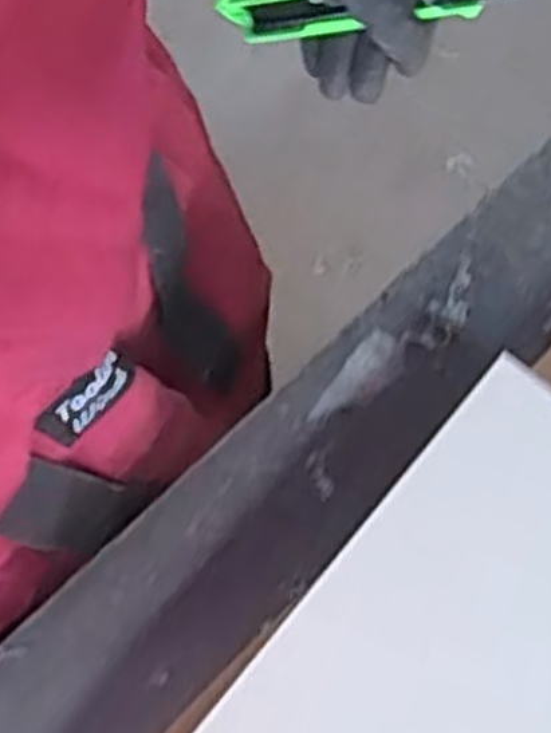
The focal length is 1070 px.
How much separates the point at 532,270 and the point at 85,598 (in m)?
0.26

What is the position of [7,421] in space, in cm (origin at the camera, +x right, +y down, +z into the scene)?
(-7.7, 1.4, 33.1)

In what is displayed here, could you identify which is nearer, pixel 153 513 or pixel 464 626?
pixel 464 626

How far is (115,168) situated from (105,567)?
0.31 meters

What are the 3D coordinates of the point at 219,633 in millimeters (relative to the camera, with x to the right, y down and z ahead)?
(-23, 115, 509)

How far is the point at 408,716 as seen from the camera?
1.557ft

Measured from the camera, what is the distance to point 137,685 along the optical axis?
50.4cm

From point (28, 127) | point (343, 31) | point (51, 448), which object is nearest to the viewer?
point (28, 127)

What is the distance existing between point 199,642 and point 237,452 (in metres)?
0.08

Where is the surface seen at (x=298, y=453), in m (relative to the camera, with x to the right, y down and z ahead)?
(0.012, 0.040, 0.528)

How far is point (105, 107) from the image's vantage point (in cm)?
24.0

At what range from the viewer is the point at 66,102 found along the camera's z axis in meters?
0.22

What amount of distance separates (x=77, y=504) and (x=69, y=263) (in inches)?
9.77

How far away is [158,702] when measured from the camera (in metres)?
0.50

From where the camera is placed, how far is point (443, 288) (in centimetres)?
53.9

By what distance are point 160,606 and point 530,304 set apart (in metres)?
0.22

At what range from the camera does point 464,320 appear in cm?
53.4

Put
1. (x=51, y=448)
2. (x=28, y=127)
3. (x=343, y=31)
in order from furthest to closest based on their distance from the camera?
(x=343, y=31) > (x=51, y=448) > (x=28, y=127)

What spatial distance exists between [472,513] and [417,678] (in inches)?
2.81

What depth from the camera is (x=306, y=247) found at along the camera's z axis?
1.25m

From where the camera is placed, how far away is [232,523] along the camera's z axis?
1.725ft

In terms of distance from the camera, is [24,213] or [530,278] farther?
[530,278]
